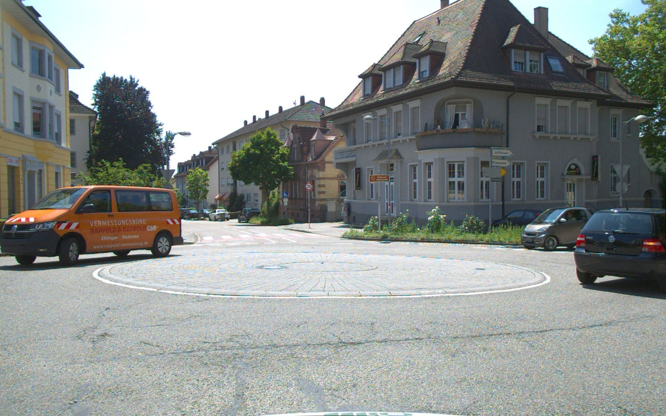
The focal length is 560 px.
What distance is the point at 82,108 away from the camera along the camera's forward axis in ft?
174

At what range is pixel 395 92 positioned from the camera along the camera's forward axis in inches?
1453

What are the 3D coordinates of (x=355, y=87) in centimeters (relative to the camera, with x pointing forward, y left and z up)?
(4577, -135, 912)

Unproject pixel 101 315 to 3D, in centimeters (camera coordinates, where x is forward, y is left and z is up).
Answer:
(740, 314, -140)

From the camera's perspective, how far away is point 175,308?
25.6 feet

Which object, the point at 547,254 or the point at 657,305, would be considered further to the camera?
the point at 547,254

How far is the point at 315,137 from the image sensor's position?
5348cm

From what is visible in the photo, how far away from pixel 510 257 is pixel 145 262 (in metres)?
10.5

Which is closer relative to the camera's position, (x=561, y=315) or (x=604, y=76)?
(x=561, y=315)

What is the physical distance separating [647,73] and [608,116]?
630 cm

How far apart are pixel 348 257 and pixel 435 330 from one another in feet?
32.1

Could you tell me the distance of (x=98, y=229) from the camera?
14230 mm

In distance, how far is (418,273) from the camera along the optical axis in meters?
12.0

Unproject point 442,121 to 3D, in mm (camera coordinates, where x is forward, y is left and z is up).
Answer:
(33672, -6233, 4770)

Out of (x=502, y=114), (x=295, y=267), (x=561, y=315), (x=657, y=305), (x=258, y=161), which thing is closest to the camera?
(x=561, y=315)

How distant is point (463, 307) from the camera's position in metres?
7.78

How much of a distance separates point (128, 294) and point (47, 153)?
1160 inches

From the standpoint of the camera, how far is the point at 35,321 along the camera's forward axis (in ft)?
23.5

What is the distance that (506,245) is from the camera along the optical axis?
2267cm

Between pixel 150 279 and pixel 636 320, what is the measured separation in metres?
7.95

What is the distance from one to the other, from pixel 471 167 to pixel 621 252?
22.1 meters

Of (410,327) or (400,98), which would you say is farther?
(400,98)

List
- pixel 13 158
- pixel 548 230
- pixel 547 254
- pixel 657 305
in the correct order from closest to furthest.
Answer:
pixel 657 305 → pixel 547 254 → pixel 548 230 → pixel 13 158
